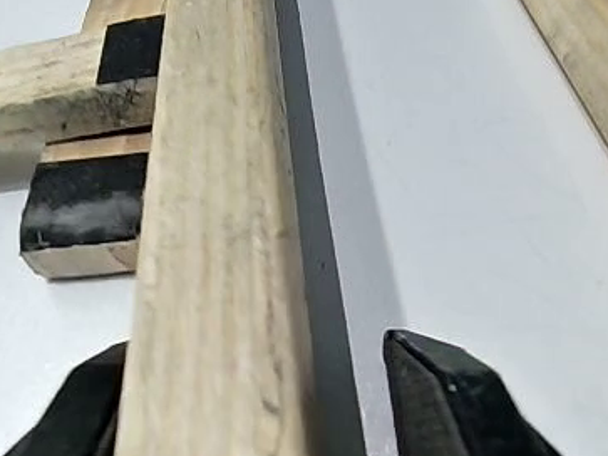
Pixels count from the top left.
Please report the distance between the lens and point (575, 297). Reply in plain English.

Point (575, 297) sits about 104 mm away.

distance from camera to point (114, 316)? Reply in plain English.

Close to 108 mm.

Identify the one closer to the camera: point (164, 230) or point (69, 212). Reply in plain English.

Pretty sure it's point (164, 230).

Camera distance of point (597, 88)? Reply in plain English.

Its depth is about 134 mm.

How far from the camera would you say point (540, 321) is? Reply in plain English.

It's about 100 mm away.

